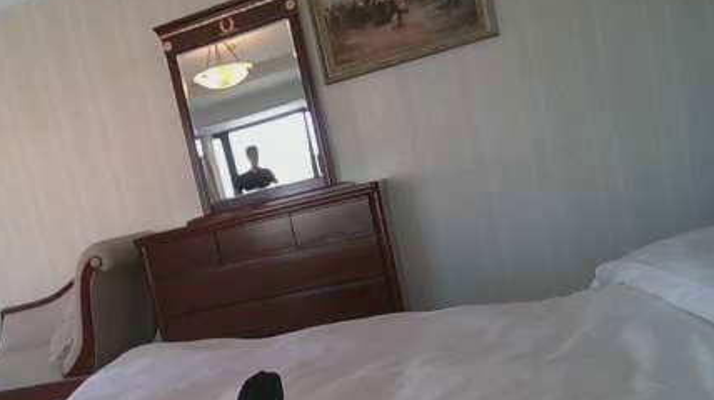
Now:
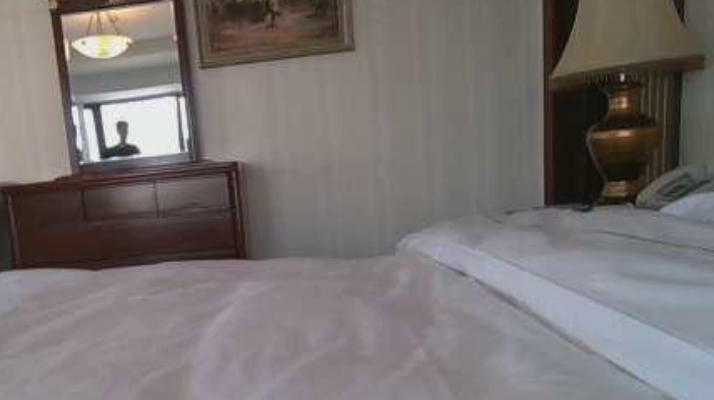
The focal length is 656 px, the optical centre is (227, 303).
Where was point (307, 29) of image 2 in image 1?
[442, 21]
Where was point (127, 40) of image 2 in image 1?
[247, 66]
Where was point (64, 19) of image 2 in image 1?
[180, 58]
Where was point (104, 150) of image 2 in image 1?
[236, 179]
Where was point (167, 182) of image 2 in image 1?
[303, 213]
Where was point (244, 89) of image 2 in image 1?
[376, 99]
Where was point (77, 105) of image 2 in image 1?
[205, 138]
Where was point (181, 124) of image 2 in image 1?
[312, 140]
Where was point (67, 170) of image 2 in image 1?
[199, 211]
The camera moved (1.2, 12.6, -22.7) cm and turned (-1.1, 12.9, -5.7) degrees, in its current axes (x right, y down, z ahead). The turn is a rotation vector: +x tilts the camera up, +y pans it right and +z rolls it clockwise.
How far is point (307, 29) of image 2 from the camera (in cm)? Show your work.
In image 1: (442, 21)
Lens distortion: small
Without the rotation = (442, 21) rotated by (1.1, -12.9, 5.7) degrees = (314, 35)
Parallax in x = 314 - 307 = 7 px, too small to triangulate
Depth by eye ≈ 335.4 cm
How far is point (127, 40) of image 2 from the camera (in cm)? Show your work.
In image 1: (247, 66)
Lens distortion: small
Without the rotation = (247, 66) rotated by (1.1, -12.9, 5.7) degrees = (122, 44)
Parallax in x = 122 - 127 = -5 px, too small to triangulate
Depth by eye ≈ 341.6 cm
